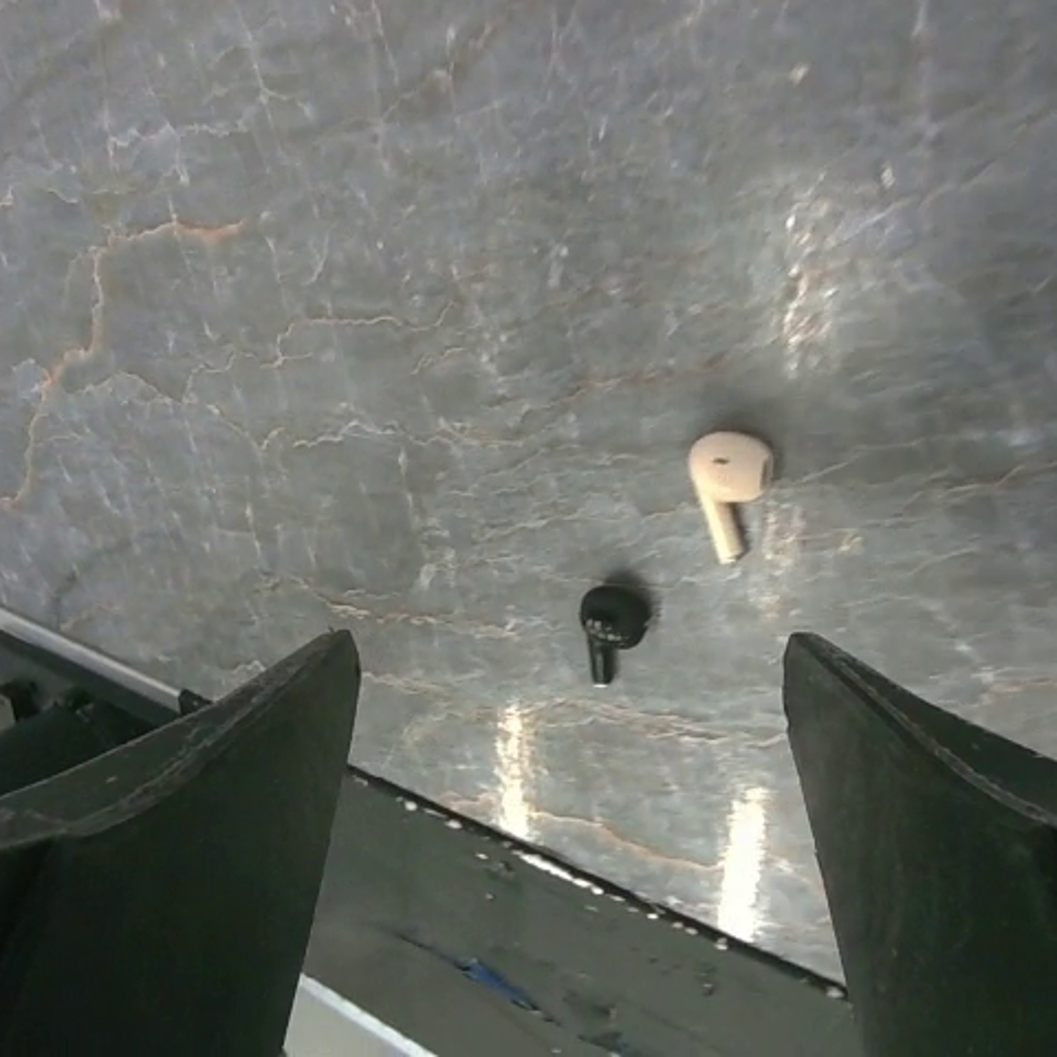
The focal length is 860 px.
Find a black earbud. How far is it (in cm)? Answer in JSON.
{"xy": [613, 611], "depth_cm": 21.9}
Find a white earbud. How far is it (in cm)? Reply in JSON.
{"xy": [729, 463], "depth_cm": 18.6}
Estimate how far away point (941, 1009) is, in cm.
8.5
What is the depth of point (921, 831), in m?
0.089
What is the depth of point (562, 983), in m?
0.283
